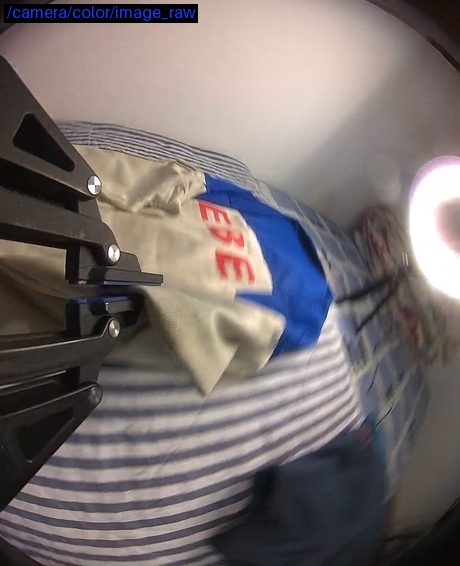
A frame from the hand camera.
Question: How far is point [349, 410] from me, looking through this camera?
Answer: 25.3 centimeters

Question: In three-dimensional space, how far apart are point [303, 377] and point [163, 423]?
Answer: 18.6 centimeters

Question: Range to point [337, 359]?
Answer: 29.8 centimeters

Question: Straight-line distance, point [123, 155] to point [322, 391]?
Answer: 45.1 centimeters

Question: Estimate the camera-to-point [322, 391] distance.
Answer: 24.9 centimeters

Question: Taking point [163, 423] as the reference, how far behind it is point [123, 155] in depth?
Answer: 11.4 centimeters

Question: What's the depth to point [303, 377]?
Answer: 25.1 centimeters

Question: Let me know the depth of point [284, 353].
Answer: 25.6 centimeters

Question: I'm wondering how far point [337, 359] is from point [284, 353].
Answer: 12.4 centimeters

